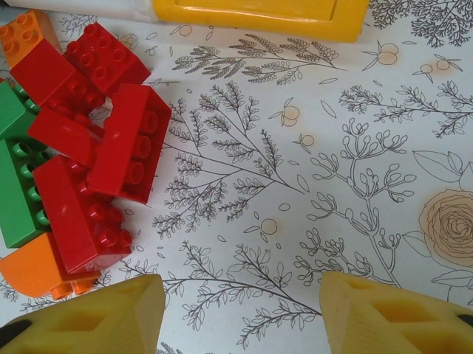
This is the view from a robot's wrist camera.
To set a block down between the orange lego at pixel x=33, y=271 and the small red lego at pixel x=111, y=66 in the image, which side of the small red lego at pixel x=111, y=66 should it go on, right or left?
left
Turn the image upside down: which of the orange lego at pixel x=33, y=271 or the small red lego at pixel x=111, y=66 would now appear higher?
the orange lego
Suppose the small red lego at pixel x=111, y=66 leans over sideways onto the orange lego at pixel x=33, y=271. Which side of the small red lego at pixel x=111, y=66 should be propped, left or right, camera's view?
left
